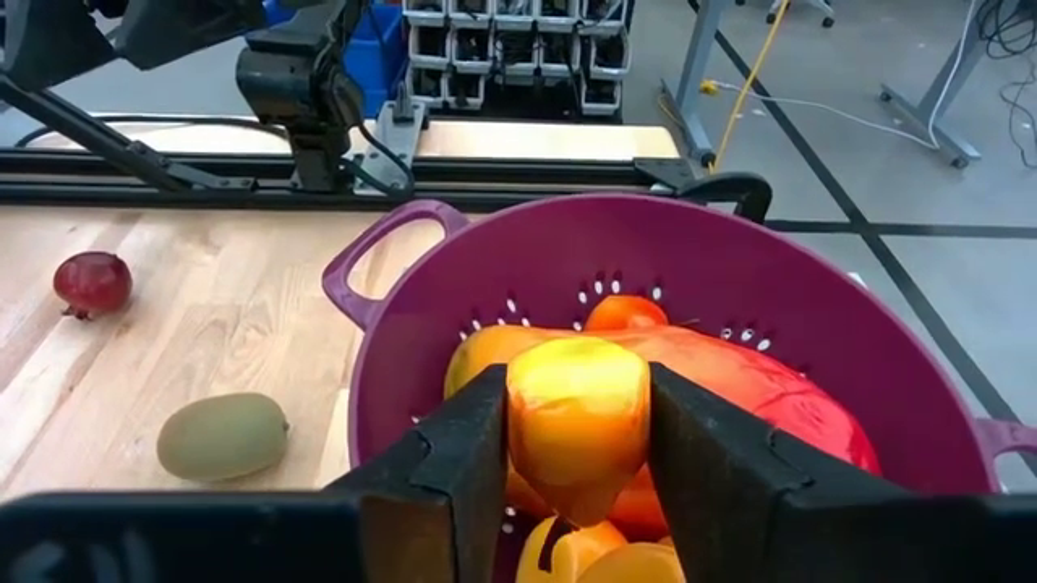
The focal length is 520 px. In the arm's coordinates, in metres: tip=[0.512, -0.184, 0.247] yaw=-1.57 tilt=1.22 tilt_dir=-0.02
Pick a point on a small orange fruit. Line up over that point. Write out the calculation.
Small orange fruit: pixel (577, 412)
Spot straight below the gripper: (572, 381)
Offset right in the picture ≈ -0.002 m
Offset up in the picture ≈ -0.018 m
Picture right, in the arm's axes = (cos(yaw), sin(yaw)) = (cos(-1.57), sin(-1.57)) = (0.001, -1.000)
Picture up, in the arm's axes = (-sin(yaw), cos(yaw)) = (1.000, 0.001)
Move = offset right × picture right + offset up × picture up = -0.002 × (0.001, -1.000) + (-0.018) × (1.000, 0.001) = (-0.018, 0.002) m
Target = tip + move = (0.512, -0.184) + (-0.018, 0.002) = (0.494, -0.182) m
Distance to move = √((-0.018)² + 0.002²) = 0.018 m
Lined up before the move (within 0.02 m)? 0.018 < 0.02, so yes
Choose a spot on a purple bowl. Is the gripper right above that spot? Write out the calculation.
Purple bowl: pixel (778, 324)
Spot straight below the gripper: (572, 381)
Offset right in the picture ≈ 0.077 m
Offset up in the picture ≈ 0.054 m
Picture right, in the arm's axes = (cos(yaw), sin(yaw)) = (cos(-1.57), sin(-1.57)) = (0.001, -1.000)
Picture up, in the arm's axes = (-sin(yaw), cos(yaw)) = (1.000, 0.001)
Move = offset right × picture right + offset up × picture up = 0.077 × (0.001, -1.000) + 0.054 × (1.000, 0.001) = (0.054, -0.077) m
Target = tip + move = (0.512, -0.184) + (0.054, -0.077) = (0.566, -0.261) m
Distance to move = √(0.054² + (-0.077)²) = 0.094 m
Lined up (within 0.02 m)? 0.094 ≥ 0.02, so no
